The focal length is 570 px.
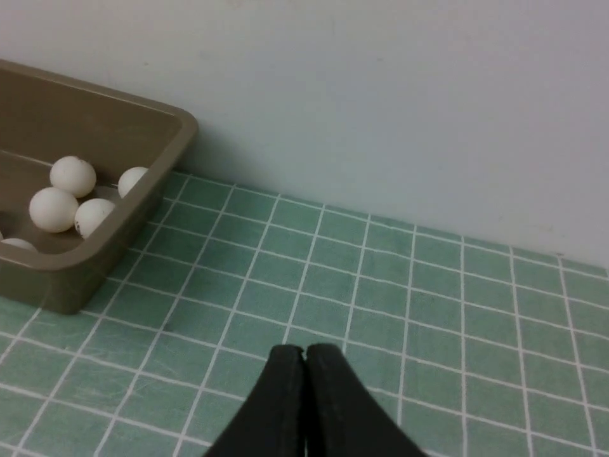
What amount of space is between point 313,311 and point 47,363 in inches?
8.09

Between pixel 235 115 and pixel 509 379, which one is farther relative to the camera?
pixel 235 115

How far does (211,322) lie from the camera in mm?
456

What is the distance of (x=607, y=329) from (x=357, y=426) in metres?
0.50

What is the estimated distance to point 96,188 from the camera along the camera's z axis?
557 millimetres

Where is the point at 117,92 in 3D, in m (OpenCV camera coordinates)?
(-0.171, -0.124, 0.524)

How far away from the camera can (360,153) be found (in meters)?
0.55

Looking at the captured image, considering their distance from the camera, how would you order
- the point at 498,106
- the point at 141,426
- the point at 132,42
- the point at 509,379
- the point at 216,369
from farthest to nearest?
1. the point at 132,42
2. the point at 498,106
3. the point at 509,379
4. the point at 216,369
5. the point at 141,426

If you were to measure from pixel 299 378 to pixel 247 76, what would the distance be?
1.487 feet

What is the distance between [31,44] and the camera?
545mm

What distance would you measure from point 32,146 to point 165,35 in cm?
18.4

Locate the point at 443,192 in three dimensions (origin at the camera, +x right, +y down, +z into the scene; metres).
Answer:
(0.132, -0.035, 0.553)

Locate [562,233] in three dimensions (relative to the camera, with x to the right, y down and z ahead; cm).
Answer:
(24.4, 0.5, 55.5)

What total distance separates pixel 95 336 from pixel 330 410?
382 millimetres

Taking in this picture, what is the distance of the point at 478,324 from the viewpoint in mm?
493

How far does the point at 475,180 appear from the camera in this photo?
21.18 inches

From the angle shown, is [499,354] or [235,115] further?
[235,115]

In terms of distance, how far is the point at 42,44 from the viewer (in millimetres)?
542

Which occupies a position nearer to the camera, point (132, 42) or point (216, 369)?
point (216, 369)

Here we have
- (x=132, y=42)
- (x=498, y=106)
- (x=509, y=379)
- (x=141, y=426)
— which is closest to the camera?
(x=141, y=426)

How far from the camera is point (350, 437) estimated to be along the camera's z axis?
0.08 meters

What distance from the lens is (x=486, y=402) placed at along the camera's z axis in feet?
1.43

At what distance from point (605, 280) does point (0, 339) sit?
526 mm
